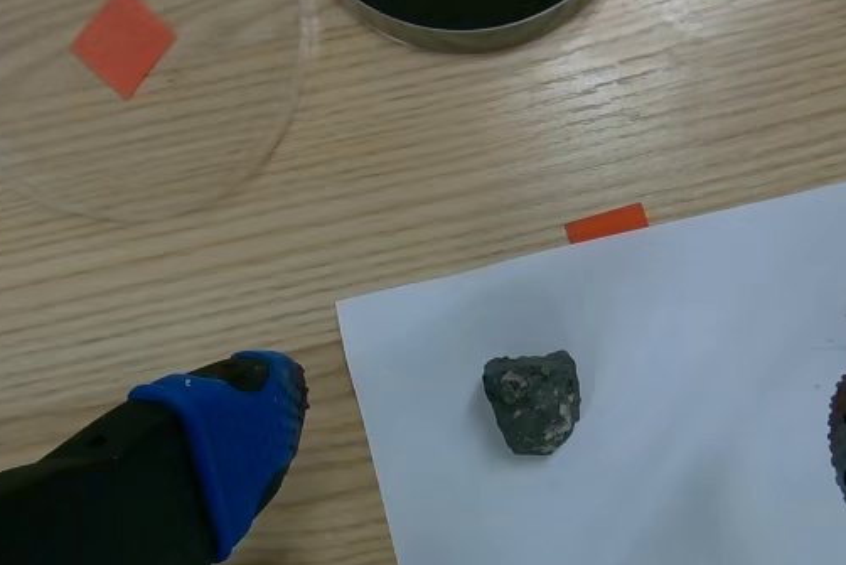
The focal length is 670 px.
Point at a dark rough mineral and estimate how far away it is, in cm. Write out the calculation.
Location: (533, 390)
Opposite edges: (494, 409), (578, 400)
Apparent span = √((578 - 494)² + (409 - 400)²) = 84 px
Physical span ≈ 1.9 cm
Distance = focal length · physical span / apparent span = 670 · 1.9 / 84 = 15.2 cm
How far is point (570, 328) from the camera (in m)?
0.165
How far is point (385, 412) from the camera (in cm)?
16.6
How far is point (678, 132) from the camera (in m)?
0.163
